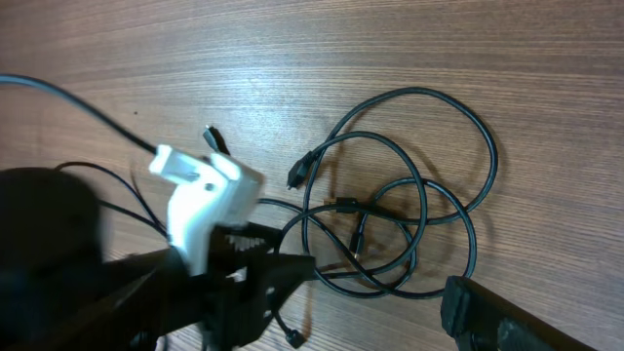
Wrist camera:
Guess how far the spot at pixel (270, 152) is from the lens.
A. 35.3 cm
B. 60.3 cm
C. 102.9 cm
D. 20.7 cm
A

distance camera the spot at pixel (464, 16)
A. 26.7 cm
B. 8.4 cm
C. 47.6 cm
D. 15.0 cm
A

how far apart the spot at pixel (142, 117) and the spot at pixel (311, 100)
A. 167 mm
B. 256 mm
B

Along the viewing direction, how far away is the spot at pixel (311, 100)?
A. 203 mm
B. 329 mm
B

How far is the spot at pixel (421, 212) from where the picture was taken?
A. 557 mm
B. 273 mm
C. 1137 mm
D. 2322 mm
B

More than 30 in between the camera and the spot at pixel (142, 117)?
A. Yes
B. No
B

